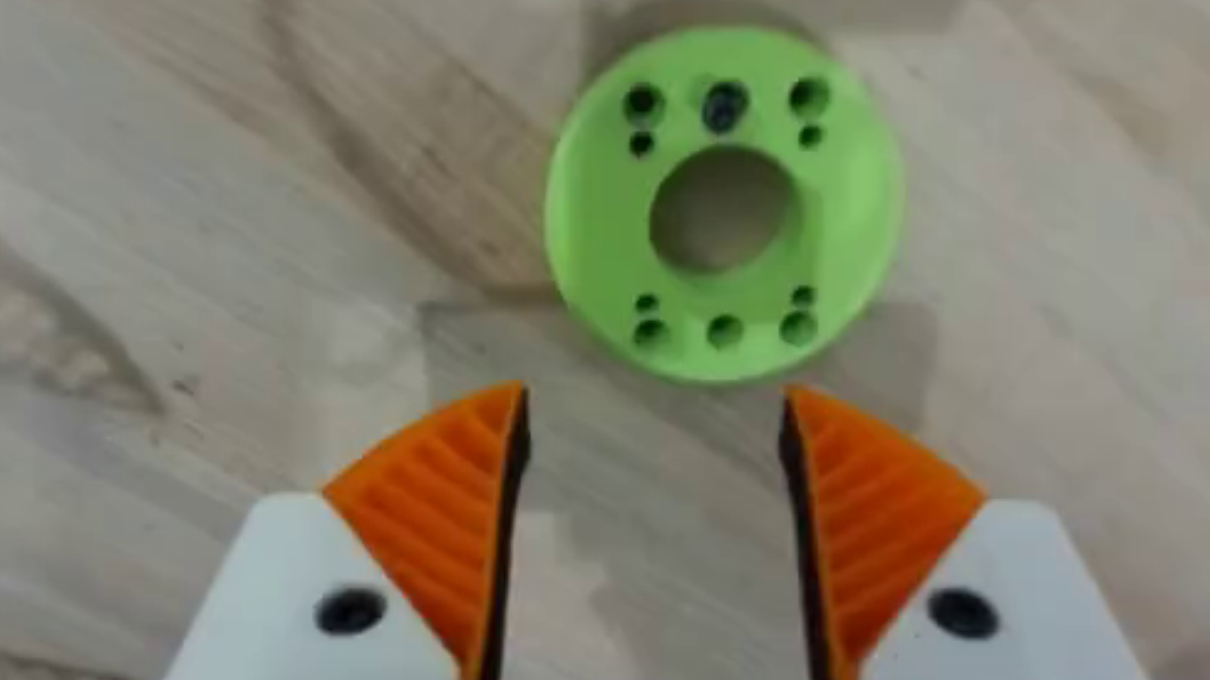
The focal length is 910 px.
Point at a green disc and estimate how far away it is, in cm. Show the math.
Pixel: (715, 88)
Edge pixels: (546, 204), (901, 204)
Size in the image = 901 - 546 = 355 px
Actual size ≈ 8.7 cm
Distance = focal length * actual size / size in the image = 910 * 8.7 / 355 = 22.3 cm
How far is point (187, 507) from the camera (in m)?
0.275
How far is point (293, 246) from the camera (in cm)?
24.1
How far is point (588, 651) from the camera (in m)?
0.304
